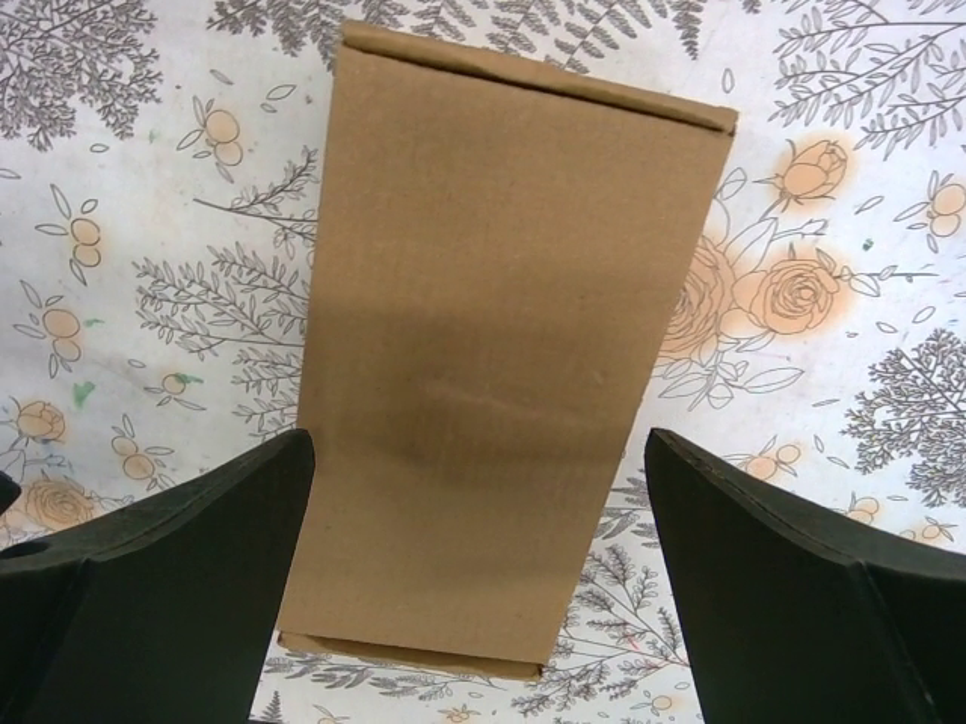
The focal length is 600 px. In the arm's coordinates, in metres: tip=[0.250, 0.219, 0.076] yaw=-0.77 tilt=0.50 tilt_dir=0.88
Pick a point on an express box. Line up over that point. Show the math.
Express box: at (498, 349)
Going straight down, the gripper lands at: (480, 422)
Gap right in the image ≈ 0.005 m
Gap up in the image ≈ 0.021 m
Image right, in the arm's axes = (cos(yaw), sin(yaw)) = (cos(-0.77), sin(-0.77)) = (0.718, -0.696)
Image up, in the arm's axes = (-sin(yaw), cos(yaw)) = (0.696, 0.718)
Move = gap right × image right + gap up × image up = 0.005 × (0.718, -0.696) + 0.021 × (0.696, 0.718) = (0.018, 0.012) m
Goal = tip + move = (0.250, 0.219) + (0.018, 0.012) = (0.268, 0.231) m
Length of the move = √(0.018² + 0.012²) = 0.022 m
Lined up to begin with (within 0.02 m)? 0.022 ≥ 0.02, so no
